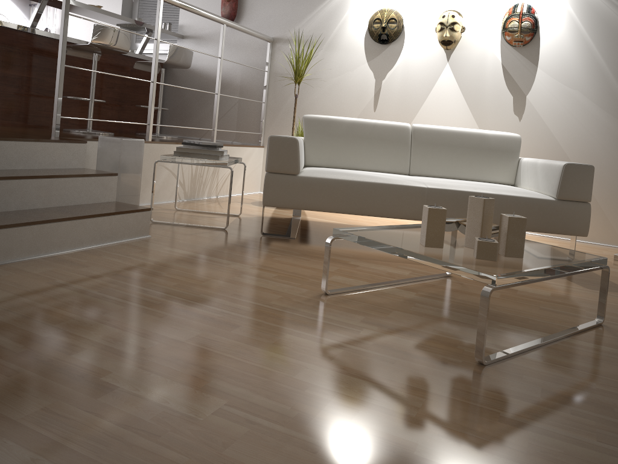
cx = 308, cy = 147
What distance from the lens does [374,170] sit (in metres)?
3.46

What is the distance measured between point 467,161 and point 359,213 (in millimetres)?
999

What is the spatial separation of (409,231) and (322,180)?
83 centimetres

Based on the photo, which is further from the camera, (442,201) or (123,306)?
(442,201)

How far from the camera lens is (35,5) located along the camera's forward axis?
21.5ft

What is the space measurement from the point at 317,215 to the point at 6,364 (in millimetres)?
2838

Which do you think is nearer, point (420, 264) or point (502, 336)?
point (502, 336)

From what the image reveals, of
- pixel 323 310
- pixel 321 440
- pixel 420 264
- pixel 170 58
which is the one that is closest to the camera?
pixel 321 440

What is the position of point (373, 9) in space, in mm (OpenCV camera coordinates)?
(563, -1202, 4629)

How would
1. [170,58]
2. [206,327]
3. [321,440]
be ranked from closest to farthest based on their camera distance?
[321,440]
[206,327]
[170,58]

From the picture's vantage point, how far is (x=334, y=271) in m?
2.36

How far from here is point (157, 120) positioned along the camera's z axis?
5.00m

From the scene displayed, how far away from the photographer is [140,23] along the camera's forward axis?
501 cm

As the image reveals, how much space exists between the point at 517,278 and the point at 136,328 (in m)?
1.11

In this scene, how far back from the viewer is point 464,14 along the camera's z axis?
4.28 meters

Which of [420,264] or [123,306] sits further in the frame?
[420,264]

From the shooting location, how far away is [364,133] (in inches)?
138

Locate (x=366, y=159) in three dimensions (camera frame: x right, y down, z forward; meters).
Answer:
(0.38, 0.08, 3.46)

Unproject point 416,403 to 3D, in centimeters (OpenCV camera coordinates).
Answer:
(25, 59, 123)

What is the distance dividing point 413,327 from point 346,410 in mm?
624

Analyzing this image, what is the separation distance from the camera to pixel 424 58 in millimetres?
4422

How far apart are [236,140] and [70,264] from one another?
3.20 m

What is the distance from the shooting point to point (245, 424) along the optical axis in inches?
42.2
